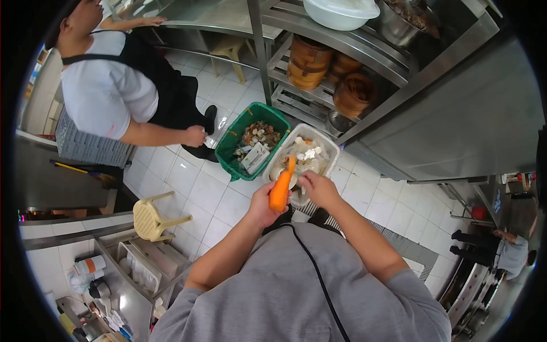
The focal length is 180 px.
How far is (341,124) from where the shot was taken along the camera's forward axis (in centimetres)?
98.9

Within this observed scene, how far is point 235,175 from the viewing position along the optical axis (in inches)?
37.14

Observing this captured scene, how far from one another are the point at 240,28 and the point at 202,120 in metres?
1.001

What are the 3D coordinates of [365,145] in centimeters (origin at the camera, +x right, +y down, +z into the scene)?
(50.0, -14.0, 96.2)

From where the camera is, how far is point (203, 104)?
1.512 metres

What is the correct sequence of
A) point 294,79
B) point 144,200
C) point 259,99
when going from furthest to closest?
point 259,99
point 144,200
point 294,79

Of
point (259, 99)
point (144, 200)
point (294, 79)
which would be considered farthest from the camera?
point (259, 99)

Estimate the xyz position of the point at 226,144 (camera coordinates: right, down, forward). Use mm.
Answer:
(-322, -142, 966)

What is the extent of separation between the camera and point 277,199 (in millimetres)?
460

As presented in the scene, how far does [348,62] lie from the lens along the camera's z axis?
51.6cm

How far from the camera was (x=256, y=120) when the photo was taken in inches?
43.15

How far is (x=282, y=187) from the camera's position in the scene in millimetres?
476

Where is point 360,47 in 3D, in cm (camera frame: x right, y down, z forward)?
(19.8, -30.9, 33.3)

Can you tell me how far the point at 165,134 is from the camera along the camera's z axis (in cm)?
59.8

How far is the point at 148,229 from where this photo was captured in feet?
3.148

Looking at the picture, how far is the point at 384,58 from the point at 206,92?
5.490 ft

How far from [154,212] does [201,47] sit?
130.4 cm

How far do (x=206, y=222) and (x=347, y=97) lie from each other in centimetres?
146.4

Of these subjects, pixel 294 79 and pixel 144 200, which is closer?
pixel 294 79

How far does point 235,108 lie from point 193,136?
943 millimetres

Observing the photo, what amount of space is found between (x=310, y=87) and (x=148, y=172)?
5.513 feet

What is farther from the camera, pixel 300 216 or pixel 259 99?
pixel 259 99

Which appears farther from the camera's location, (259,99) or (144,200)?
(259,99)
